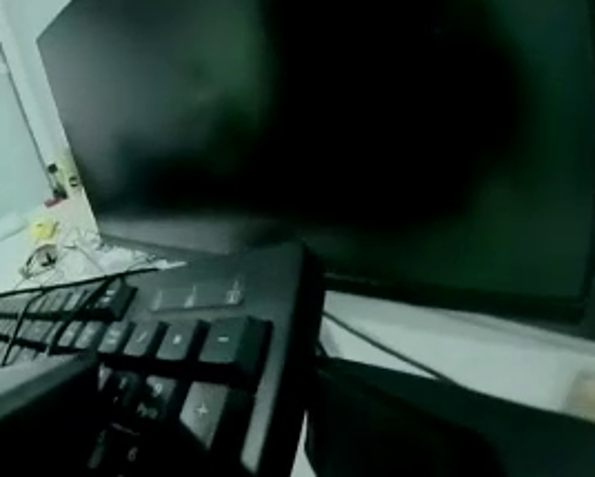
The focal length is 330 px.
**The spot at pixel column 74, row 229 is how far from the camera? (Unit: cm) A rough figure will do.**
The depth of the spot at pixel column 74, row 229 is 92 cm.

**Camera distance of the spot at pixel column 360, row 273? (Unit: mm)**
In camera coordinates, the spot at pixel column 360, row 273 has a depth of 290 mm.

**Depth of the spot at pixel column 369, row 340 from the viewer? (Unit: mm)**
The spot at pixel column 369, row 340 has a depth from the camera of 385 mm.

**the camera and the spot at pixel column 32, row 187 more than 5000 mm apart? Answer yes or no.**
No.

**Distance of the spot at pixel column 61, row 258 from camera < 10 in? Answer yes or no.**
No.

